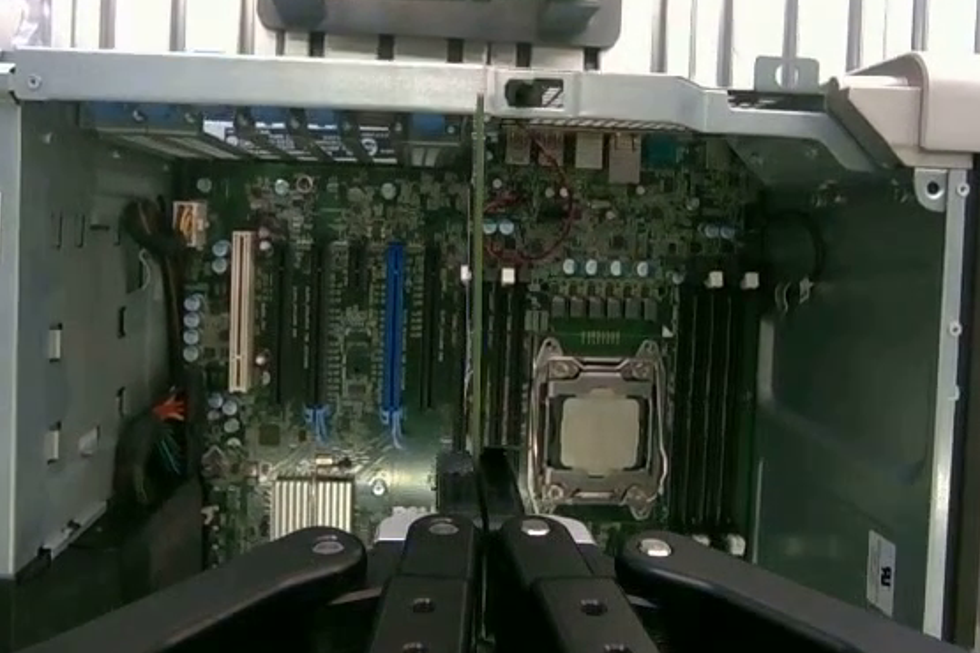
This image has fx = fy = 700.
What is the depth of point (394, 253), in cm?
37.8
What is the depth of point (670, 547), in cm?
10.0
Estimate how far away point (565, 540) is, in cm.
10.4
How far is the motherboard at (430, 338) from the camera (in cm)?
38.8
